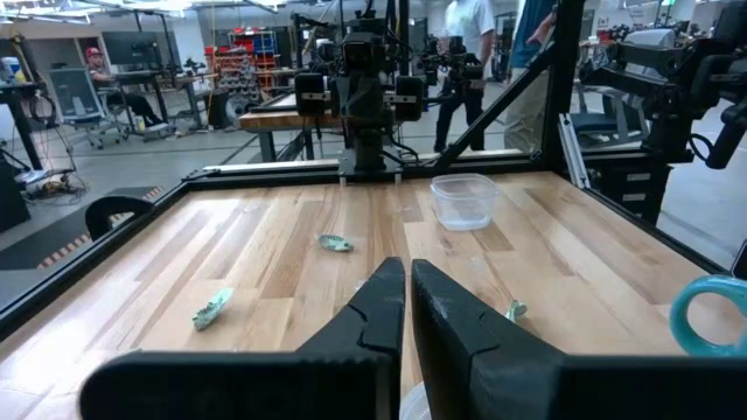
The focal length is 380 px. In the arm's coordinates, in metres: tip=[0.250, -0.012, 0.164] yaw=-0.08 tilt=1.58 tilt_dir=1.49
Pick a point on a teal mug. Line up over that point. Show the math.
Teal mug: at (727, 286)
Where the gripper would land: below the image
Gap right in the image ≈ 0.217 m
Gap up in the image ≈ 0.122 m
Image right, in the arm's axes = (cos(yaw), sin(yaw)) = (cos(-0.08), sin(-0.08)) = (0.997, -0.080)
Image up, in the arm's axes = (-sin(yaw), cos(yaw)) = (0.080, 0.997)
Move = gap right × image right + gap up × image up = 0.217 × (0.997, -0.080) + 0.122 × (0.080, 0.997) = (0.226, 0.104) m
Goal = tip + move = (0.250, -0.012) + (0.226, 0.104) = (0.476, 0.092) m
Length of the move = √(0.226² + 0.104²) = 0.249 m
Already lined up (within 0.02 m)? 0.249 ≥ 0.02, so no
